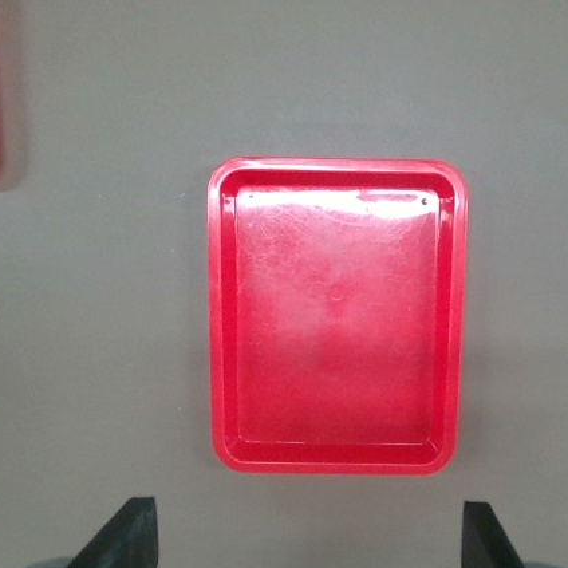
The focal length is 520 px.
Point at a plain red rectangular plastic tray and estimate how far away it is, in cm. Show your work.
Pixel: (223, 322)
Edges: (335, 474), (338, 160)
Span in pixels = √((338 - 335)² + (474 - 160)²) = 314 px
Real span ≈ 33.0 cm
Distance = focal length × real span / span in pixels = 520 × 33.0 / 314 = 54.6 cm
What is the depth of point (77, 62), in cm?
53.6
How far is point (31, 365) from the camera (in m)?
0.577
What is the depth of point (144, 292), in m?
0.567
